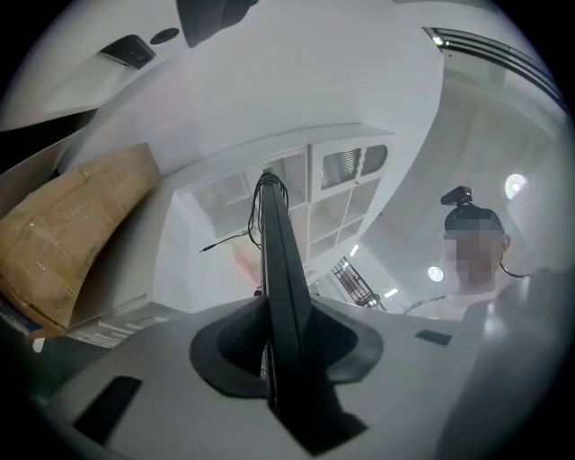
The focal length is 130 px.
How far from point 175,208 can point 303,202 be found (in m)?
0.537

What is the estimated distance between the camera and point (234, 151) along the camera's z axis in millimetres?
508

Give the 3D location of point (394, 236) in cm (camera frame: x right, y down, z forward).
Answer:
(401.4, 20.3, 411.0)

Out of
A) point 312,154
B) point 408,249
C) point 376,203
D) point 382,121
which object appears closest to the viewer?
point 312,154

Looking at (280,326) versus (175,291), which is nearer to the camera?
(280,326)

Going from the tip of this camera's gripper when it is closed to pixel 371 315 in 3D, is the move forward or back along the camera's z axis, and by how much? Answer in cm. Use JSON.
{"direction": "back", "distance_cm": 4.3}

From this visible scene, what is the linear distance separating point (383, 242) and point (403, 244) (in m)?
0.796

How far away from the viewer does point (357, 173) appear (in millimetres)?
663

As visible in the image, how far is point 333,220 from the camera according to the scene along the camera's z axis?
107.3cm

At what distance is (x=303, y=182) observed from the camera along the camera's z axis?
0.605 m

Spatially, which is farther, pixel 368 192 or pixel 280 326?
pixel 368 192

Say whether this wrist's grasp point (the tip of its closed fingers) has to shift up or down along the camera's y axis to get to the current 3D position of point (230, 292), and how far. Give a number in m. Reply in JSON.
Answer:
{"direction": "down", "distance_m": 0.193}

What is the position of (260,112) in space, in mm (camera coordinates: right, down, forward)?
(-101, -535, 496)

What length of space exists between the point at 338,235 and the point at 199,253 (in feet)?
3.410

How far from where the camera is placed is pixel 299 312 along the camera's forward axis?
94 millimetres

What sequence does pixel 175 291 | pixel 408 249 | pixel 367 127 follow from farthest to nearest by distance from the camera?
pixel 408 249, pixel 367 127, pixel 175 291

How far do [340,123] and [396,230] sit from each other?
5034mm

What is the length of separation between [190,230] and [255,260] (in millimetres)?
884

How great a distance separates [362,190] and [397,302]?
5156 millimetres

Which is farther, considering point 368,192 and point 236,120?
point 368,192

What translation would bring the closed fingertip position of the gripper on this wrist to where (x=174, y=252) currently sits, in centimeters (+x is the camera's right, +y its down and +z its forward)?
(-26.0, -0.3, 15.5)

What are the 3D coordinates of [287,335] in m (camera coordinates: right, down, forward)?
(0.003, 0.076, 0.084)

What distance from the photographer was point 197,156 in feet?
1.658

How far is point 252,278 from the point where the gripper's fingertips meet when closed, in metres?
1.017

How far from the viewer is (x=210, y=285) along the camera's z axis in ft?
1.210

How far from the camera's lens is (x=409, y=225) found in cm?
355.7

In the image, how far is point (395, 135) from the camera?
56.5 centimetres
